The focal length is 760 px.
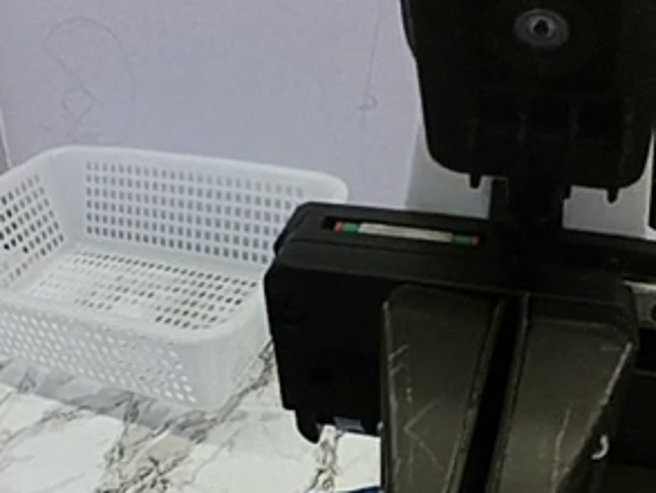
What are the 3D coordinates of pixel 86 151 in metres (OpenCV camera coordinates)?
(-0.252, -0.102, 0.762)

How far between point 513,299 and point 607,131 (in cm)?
4.0

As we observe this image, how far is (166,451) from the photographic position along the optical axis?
532mm

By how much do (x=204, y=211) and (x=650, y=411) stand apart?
2.020 ft

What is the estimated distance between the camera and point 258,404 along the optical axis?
0.576 m

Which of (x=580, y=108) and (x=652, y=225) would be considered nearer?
(x=580, y=108)

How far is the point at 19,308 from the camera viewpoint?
0.531 meters

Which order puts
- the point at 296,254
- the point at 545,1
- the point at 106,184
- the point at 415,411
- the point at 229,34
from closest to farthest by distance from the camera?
1. the point at 545,1
2. the point at 415,411
3. the point at 296,254
4. the point at 229,34
5. the point at 106,184

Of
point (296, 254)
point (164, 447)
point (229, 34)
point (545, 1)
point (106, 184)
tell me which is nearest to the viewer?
point (545, 1)

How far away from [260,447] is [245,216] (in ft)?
0.829

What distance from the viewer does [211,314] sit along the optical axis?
2.216ft

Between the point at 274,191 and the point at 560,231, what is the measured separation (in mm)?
554

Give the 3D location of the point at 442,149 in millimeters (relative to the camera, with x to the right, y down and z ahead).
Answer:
(18, -16, 121)

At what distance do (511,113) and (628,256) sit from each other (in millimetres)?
55

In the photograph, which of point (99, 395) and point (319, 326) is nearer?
point (319, 326)

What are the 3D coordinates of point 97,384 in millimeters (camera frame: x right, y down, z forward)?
(-190, 110, 595)

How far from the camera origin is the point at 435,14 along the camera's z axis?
100 mm

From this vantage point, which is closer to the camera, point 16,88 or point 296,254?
point 296,254

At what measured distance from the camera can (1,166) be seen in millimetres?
833

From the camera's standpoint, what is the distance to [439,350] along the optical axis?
12.7 cm

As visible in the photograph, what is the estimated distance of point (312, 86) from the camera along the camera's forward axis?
67.0cm

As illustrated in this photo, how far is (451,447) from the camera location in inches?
4.50

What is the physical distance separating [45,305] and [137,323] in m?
0.082
